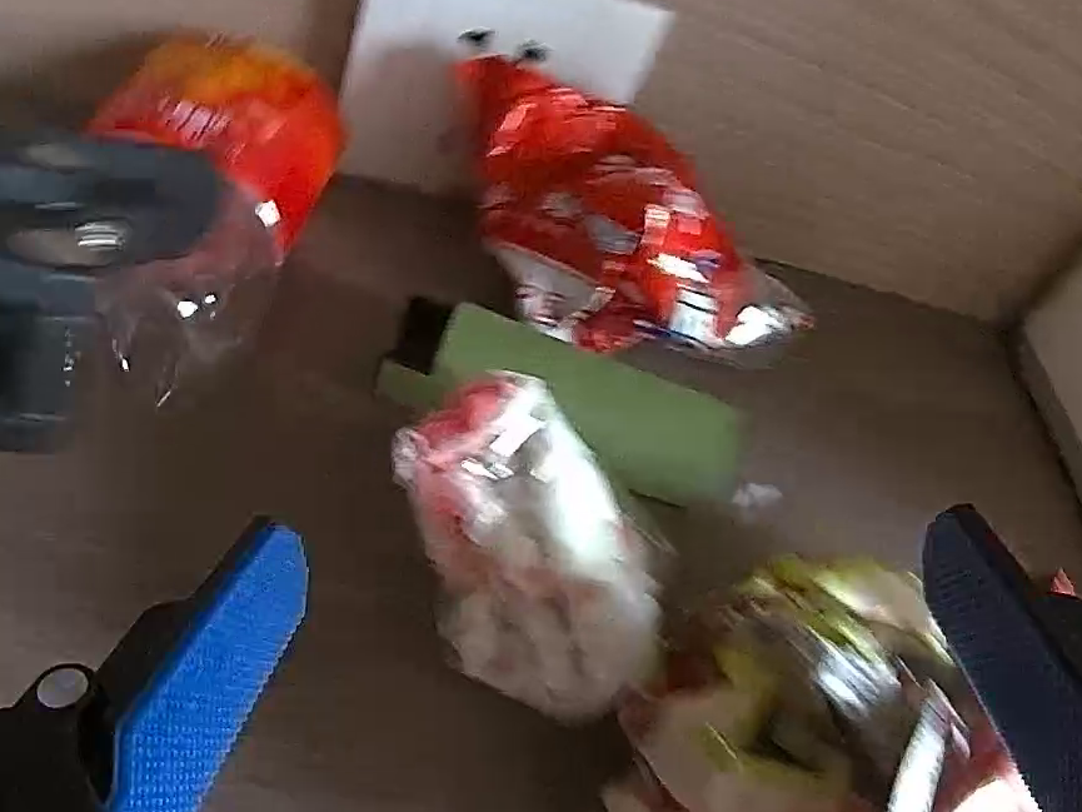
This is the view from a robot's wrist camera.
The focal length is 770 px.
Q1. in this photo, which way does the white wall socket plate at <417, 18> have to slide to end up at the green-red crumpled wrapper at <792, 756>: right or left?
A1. right

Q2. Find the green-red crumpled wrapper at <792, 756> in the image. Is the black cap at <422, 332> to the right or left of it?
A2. left

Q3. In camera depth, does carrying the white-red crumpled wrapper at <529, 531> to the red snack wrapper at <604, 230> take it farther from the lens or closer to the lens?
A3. farther

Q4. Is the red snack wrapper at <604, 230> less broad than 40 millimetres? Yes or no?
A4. no

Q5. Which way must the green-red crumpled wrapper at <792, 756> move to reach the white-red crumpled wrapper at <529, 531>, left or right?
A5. left

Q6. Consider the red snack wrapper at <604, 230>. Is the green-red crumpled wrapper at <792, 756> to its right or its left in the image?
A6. right

